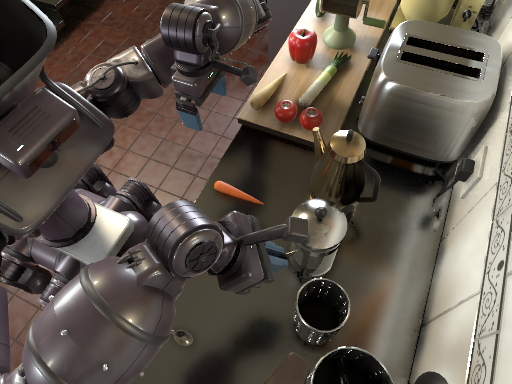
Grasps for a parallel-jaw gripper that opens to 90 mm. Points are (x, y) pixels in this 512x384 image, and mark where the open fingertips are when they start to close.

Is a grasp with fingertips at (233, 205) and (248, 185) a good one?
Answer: Yes

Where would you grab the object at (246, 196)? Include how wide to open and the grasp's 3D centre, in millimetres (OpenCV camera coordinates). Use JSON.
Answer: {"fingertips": [[219, 197], [242, 185]], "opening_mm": 64, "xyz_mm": [-61, 0, 891]}

